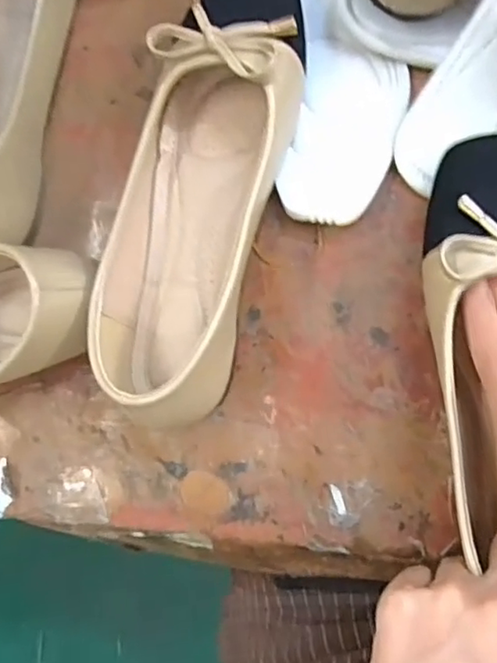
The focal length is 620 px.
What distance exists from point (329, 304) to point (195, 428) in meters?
0.102

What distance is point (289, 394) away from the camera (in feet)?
1.126

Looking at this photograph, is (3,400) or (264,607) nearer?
(3,400)

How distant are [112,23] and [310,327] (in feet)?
0.703

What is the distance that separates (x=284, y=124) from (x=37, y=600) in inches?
54.05

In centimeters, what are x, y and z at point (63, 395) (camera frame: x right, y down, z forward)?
(-10.9, 3.8, 37.3)

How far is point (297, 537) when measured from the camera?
0.339m

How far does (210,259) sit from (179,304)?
0.030 m

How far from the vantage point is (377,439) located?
33.5cm

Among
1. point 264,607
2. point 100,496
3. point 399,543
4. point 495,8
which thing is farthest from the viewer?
point 264,607

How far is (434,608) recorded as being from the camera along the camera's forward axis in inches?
9.57

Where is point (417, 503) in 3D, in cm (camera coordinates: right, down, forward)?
(9.0, 9.1, 32.8)

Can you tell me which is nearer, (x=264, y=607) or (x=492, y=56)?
(x=492, y=56)

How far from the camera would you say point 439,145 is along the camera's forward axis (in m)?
0.323

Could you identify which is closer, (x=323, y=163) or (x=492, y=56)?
(x=492, y=56)

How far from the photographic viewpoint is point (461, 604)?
24.0cm

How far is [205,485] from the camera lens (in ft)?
1.147

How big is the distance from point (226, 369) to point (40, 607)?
1309mm

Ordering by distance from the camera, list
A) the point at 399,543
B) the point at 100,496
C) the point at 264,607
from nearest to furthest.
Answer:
1. the point at 399,543
2. the point at 100,496
3. the point at 264,607

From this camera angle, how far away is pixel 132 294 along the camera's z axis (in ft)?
1.134

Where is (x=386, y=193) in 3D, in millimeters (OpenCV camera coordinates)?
(74, -74, 334)

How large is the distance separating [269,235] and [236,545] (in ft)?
0.575

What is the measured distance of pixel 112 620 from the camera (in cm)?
142.4
